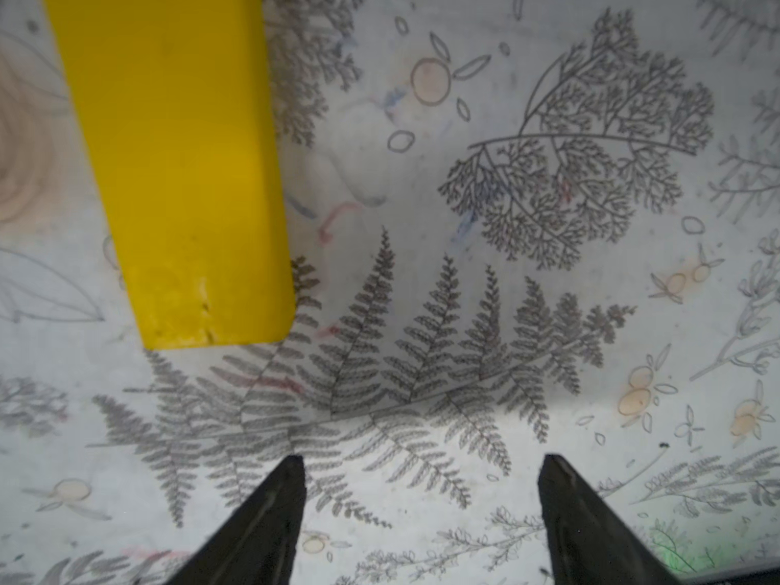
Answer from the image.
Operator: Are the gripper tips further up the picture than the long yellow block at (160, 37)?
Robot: No.
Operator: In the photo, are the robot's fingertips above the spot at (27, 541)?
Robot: Yes.
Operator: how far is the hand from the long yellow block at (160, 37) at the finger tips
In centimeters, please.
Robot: The gap is 10.6 centimeters.
